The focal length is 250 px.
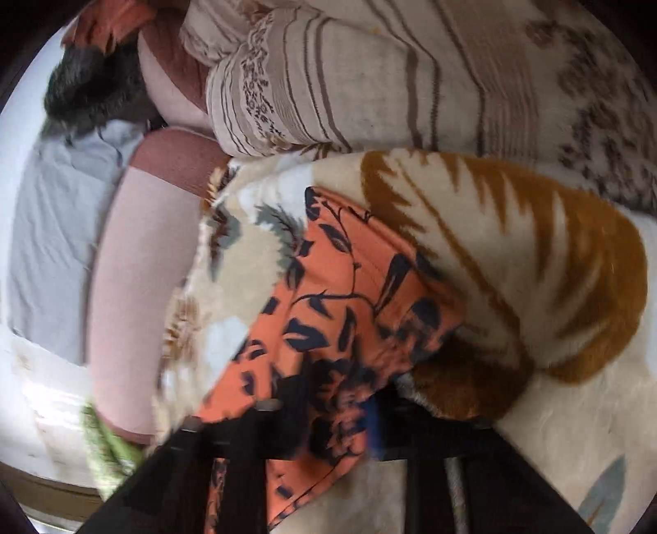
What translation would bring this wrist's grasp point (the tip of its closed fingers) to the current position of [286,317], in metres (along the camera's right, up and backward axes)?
(-0.030, 0.019, -0.029)

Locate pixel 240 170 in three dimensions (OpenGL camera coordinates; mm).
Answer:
(-133, 172, -318)

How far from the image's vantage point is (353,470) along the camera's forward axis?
104mm

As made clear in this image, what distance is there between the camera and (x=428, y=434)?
0.198ft

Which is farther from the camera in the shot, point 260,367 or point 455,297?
point 260,367

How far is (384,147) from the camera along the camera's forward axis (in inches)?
5.23

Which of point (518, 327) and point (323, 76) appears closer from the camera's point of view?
point (518, 327)

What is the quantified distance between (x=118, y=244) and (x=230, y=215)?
302 mm

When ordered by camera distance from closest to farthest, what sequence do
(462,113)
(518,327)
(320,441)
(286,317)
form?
(518,327) < (462,113) < (320,441) < (286,317)

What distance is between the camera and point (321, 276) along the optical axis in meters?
0.139

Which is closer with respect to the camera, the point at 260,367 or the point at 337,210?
the point at 337,210

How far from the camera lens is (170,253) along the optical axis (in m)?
0.384

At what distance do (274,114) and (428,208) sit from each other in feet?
0.582

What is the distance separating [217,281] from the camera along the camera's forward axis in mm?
255

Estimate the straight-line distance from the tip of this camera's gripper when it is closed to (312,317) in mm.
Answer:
25

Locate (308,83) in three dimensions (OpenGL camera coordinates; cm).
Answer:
(-1.6, 14.0, -12.9)

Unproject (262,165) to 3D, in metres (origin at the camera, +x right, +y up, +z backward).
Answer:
(-0.083, 0.148, -0.267)

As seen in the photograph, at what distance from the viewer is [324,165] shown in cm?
14.1

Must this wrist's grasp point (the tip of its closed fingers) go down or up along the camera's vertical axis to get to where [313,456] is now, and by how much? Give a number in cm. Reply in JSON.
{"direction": "down", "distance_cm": 4.9}

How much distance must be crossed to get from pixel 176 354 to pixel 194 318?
0.085 metres

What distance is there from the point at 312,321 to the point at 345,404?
48mm

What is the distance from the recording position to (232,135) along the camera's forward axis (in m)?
0.268

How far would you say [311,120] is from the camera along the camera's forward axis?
0.511 ft

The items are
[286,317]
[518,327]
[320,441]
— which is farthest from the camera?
[286,317]

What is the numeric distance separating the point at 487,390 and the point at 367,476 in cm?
7.2

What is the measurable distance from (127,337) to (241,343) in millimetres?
392

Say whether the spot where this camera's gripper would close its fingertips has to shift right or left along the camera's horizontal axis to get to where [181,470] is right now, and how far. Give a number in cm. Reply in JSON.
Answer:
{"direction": "left", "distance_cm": 4.4}
